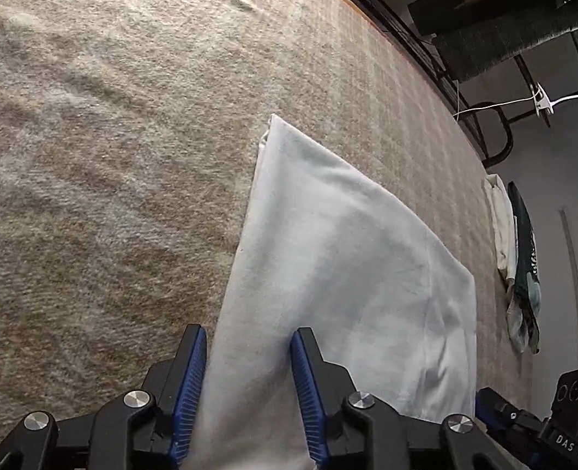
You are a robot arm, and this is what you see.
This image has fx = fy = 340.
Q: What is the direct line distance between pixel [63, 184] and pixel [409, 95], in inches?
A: 14.7 inches
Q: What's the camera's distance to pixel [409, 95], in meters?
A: 0.359 meters
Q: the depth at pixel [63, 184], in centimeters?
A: 10.2 centimeters
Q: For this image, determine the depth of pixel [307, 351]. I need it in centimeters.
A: 10.8 centimeters
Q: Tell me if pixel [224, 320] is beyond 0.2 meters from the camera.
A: No
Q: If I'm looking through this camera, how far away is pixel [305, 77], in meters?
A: 0.218 meters
